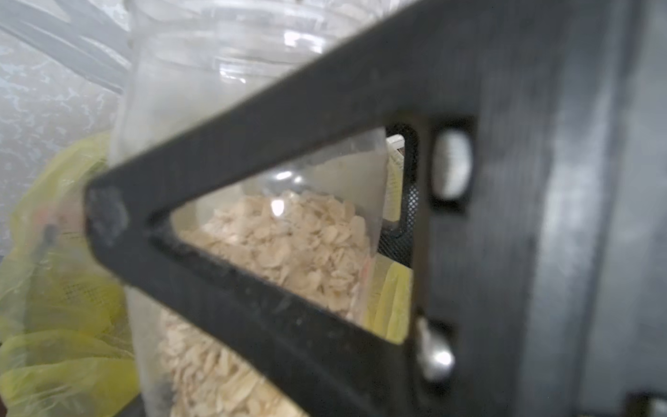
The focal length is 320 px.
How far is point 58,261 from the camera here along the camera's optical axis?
21.1 centimetres

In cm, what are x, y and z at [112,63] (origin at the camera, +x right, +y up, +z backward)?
(-25.0, 15.4, -38.0)

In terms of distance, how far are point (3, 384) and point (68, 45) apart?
0.328 m

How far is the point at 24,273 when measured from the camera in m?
0.194

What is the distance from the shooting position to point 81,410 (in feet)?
0.535

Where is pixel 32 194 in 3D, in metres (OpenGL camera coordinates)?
(-0.192, 0.008, -0.215)

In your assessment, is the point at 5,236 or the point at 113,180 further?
the point at 5,236

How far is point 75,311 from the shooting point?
0.208 m

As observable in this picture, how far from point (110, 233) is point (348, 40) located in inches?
2.04

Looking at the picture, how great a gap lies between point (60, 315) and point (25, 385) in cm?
4.4

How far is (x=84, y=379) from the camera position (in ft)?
0.575

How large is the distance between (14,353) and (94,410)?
4.9 centimetres

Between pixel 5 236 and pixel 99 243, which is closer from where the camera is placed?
pixel 99 243

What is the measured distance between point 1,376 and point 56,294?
0.160ft

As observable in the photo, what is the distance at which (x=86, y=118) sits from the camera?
409mm

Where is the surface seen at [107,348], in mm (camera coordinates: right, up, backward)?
(-143, -83, -211)

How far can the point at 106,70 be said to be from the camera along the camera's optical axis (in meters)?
0.382

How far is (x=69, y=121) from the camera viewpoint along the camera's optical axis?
1.324 feet

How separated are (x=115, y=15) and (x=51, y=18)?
0.054 m

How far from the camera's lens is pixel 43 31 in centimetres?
33.5
